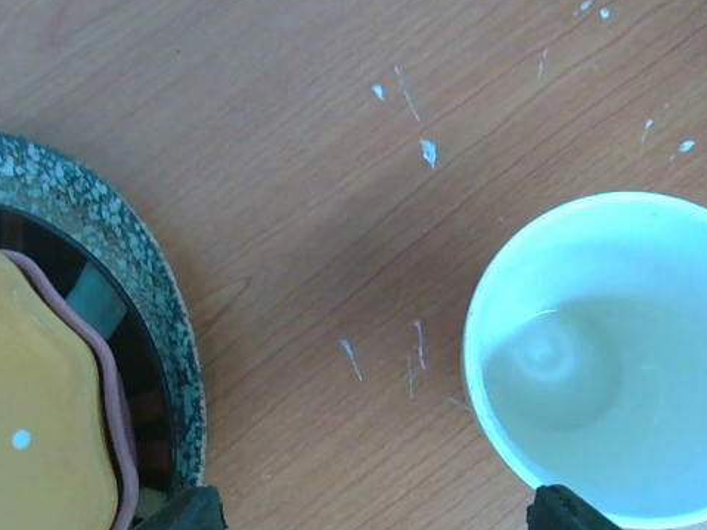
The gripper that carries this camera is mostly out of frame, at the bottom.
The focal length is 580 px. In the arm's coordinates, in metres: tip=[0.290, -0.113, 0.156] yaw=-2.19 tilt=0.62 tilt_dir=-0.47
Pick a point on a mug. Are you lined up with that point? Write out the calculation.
Mug: at (641, 355)
Spot straight below the gripper: (414, 457)
Gap right in the image ~ 0.085 m
Gap up in the image ~ 0.039 m
Image right, in the arm's axes = (cos(yaw), sin(yaw)) = (cos(-2.19), sin(-2.19)) = (-0.580, -0.814)
Image up, in the arm's axes = (-sin(yaw), cos(yaw)) = (0.814, -0.580)
Move = gap right * image right + gap up * image up = 0.085 * (-0.580, -0.814) + 0.039 * (0.814, -0.580) = (-0.018, -0.092) m
New position = tip + move = (0.290, -0.113) + (-0.018, -0.092) = (0.272, -0.205) m
Distance to move = sqrt((-0.018)**2 + (-0.092)**2) = 0.094 m
Lined up (within 0.02 m)? 0.094 >= 0.02, so no
